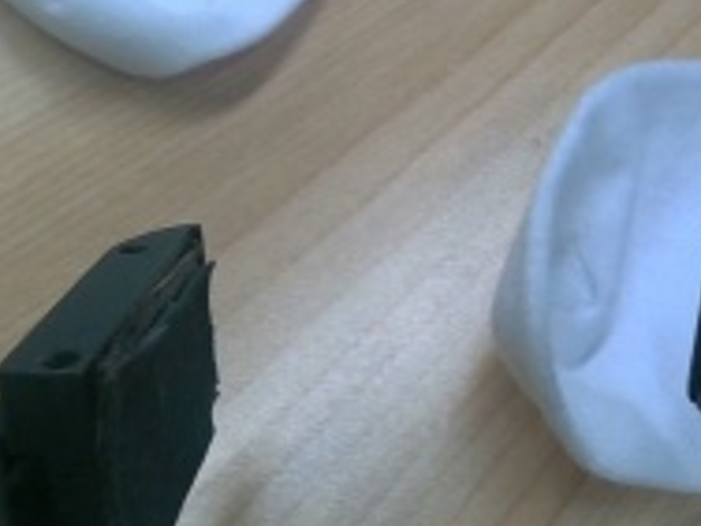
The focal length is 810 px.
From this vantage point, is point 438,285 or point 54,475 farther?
point 438,285

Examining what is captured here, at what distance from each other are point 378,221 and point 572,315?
0.04 m

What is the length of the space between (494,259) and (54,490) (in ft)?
0.32

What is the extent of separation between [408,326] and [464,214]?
0.03 metres

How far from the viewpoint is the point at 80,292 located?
0.289ft

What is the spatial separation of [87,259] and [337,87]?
0.06 m

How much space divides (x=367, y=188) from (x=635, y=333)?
0.191 ft

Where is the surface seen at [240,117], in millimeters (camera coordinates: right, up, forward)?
(-22, 29, 169)

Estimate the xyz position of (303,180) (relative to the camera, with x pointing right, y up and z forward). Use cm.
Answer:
(-0.9, 1.6, 16.2)

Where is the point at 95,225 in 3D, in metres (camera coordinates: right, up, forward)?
(-0.047, 0.007, 0.155)

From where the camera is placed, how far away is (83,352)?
0.248 feet

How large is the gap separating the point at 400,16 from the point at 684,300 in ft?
0.29

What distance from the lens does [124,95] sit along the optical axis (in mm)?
170

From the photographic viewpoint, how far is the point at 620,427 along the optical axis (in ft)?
0.44

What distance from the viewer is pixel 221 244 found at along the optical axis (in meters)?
0.15

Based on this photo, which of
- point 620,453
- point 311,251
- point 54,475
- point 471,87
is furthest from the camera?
point 471,87

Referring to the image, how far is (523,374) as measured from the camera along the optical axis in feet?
0.43

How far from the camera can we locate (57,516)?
0.08 metres

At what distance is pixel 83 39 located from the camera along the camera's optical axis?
0.540ft

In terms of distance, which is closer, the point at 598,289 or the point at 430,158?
the point at 598,289

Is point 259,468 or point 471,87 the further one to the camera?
point 471,87

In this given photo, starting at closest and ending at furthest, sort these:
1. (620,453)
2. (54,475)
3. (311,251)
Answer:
(54,475)
(620,453)
(311,251)

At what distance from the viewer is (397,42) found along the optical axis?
18.1 cm
